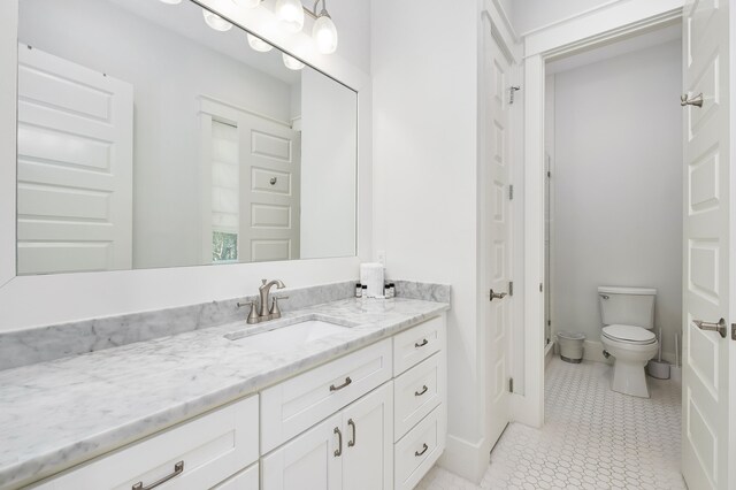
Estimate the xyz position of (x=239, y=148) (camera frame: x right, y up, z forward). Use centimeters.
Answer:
(-53, 40, 141)

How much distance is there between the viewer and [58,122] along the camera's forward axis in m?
0.94

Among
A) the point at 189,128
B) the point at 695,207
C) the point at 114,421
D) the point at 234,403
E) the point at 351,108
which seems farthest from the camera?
the point at 351,108

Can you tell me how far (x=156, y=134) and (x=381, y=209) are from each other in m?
1.16

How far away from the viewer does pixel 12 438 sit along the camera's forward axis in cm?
54

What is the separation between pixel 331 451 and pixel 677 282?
10.7ft

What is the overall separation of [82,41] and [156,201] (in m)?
0.49

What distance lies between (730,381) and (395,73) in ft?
6.30

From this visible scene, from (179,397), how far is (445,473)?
5.02ft

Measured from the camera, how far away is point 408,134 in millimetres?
1872

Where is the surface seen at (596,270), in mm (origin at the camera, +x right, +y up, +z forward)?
(2126, -241, 3180)

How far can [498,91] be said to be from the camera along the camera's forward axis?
1977 millimetres

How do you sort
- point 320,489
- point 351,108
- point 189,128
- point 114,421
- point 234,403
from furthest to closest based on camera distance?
point 351,108, point 189,128, point 320,489, point 234,403, point 114,421

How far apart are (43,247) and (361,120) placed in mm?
1523

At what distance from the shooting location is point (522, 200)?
2.15 meters

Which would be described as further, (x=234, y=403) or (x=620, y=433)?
(x=620, y=433)

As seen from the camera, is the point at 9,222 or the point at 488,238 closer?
the point at 9,222

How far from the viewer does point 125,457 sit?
60 centimetres

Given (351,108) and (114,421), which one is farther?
(351,108)

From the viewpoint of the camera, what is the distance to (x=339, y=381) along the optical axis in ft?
3.47

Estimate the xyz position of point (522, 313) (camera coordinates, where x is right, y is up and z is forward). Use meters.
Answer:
(0.98, -0.43, 2.16)

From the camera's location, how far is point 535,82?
2.11 meters

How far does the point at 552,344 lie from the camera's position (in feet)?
10.8
